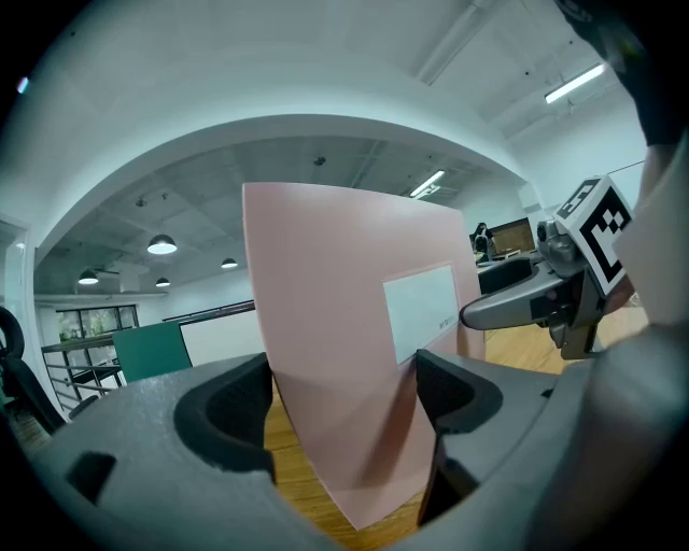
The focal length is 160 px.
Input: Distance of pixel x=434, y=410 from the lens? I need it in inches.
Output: About 2.9 in
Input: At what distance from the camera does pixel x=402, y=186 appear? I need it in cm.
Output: About 443.7 cm
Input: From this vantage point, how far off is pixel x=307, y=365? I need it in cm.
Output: About 8.1 cm
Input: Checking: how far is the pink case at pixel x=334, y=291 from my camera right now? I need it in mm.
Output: About 95 mm
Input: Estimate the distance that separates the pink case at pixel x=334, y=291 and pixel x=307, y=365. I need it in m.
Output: About 0.045 m
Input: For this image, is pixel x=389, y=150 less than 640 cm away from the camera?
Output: Yep
